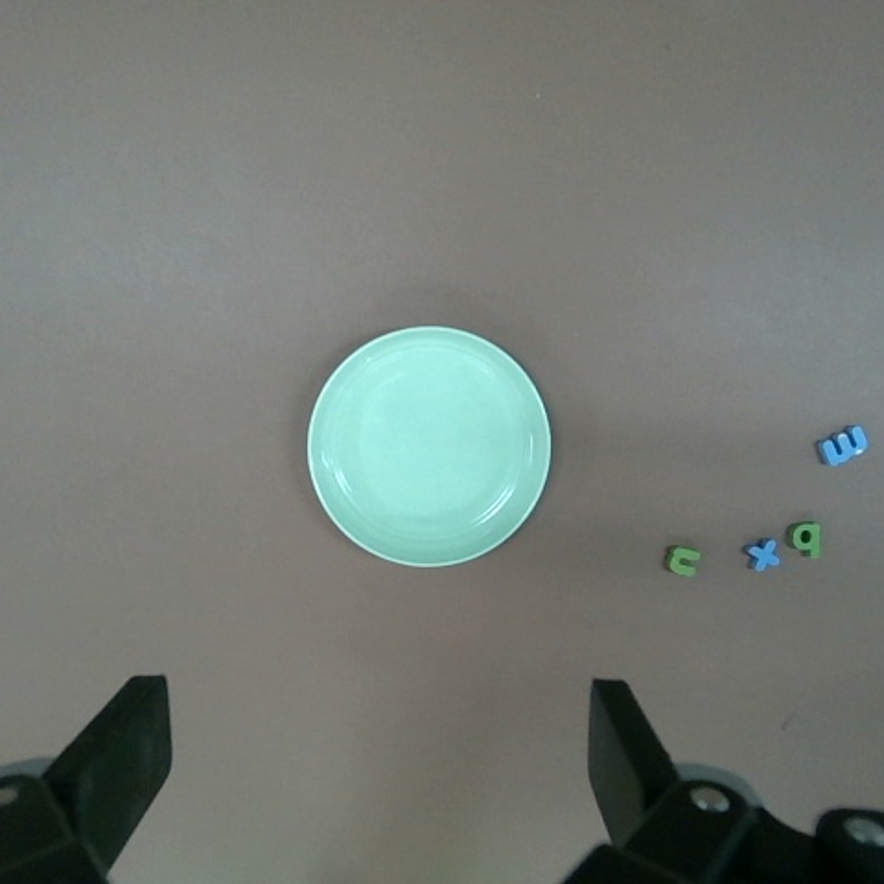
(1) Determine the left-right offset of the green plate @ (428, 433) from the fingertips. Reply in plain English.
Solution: Maybe 0.013 m right.
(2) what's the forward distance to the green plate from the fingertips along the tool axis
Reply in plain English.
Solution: About 0.447 m.
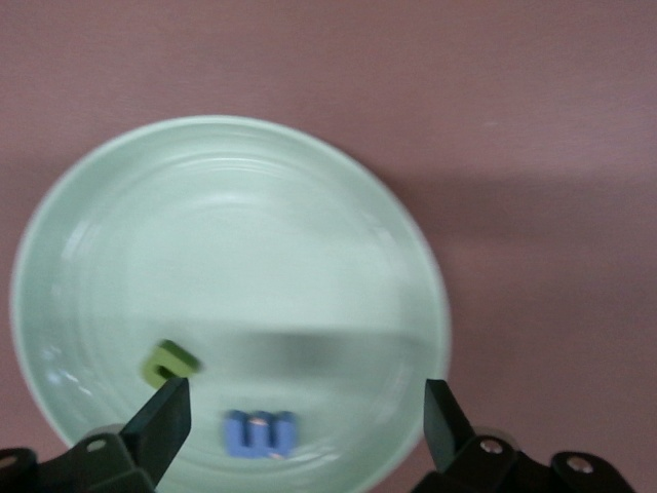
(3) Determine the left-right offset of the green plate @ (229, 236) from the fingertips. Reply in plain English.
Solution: Maybe 0.039 m left.
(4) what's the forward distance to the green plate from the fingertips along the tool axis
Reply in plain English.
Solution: About 0.035 m.
